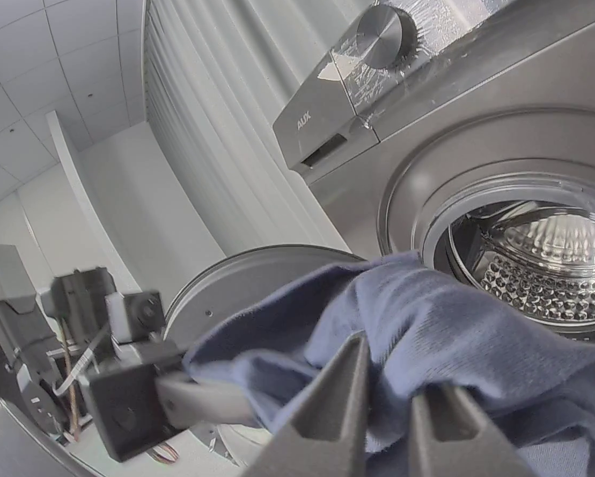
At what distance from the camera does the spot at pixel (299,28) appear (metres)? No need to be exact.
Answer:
0.9m
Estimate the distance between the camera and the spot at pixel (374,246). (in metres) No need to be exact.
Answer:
0.4m
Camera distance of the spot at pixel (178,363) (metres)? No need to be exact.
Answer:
0.2m
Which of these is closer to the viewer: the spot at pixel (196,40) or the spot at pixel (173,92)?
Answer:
the spot at pixel (196,40)
